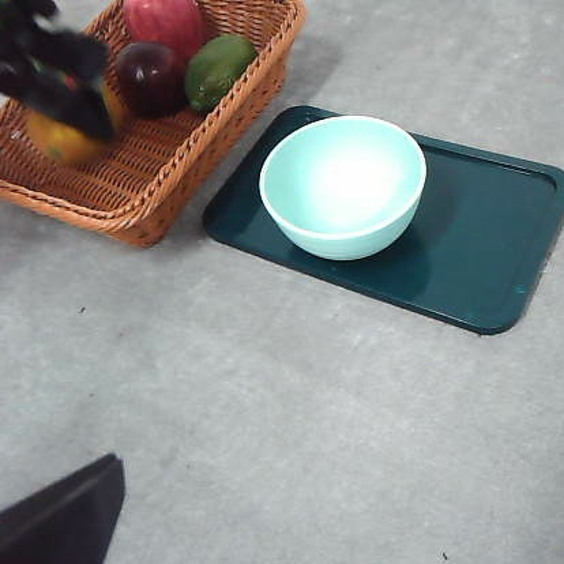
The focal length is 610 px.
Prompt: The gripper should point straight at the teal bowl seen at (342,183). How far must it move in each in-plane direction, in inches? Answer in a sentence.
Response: To point right at the teal bowl, I need to shift 0.2 in to the left and 0.0 in up.

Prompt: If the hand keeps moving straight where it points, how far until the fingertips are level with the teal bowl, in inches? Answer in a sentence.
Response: Along where the gripper points, the separation between its tips and the teal bowl is 15.4 in.

